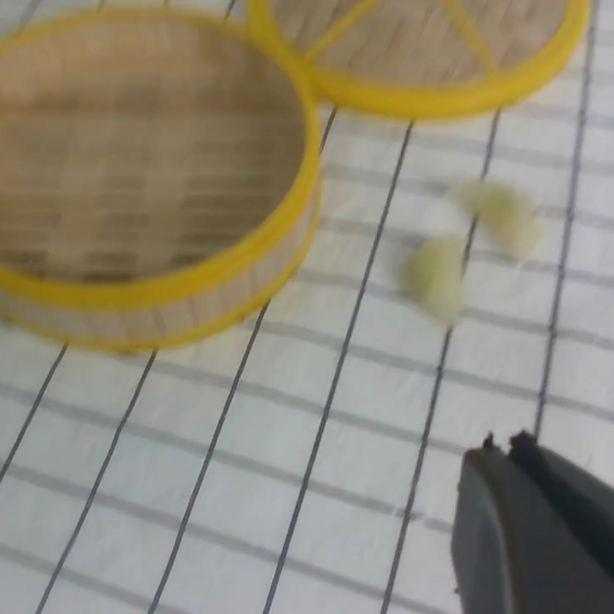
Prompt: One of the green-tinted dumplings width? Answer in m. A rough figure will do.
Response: 0.03 m

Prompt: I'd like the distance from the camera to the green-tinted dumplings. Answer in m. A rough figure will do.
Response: 0.40 m

